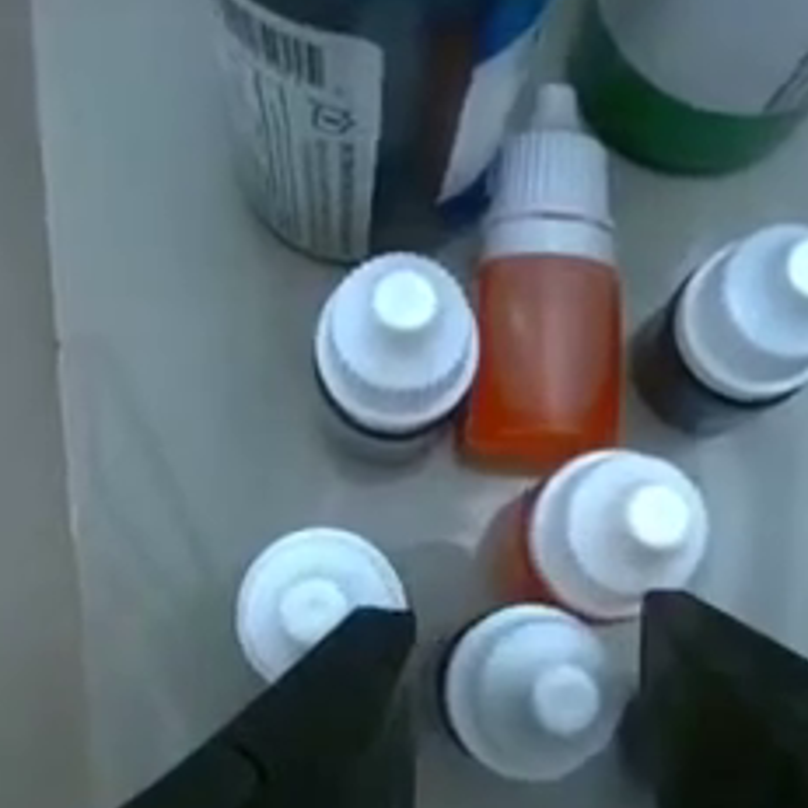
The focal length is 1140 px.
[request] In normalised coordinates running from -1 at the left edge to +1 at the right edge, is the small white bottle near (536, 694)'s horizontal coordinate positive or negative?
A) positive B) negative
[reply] A
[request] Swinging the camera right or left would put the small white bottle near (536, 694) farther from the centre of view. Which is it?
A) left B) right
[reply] A
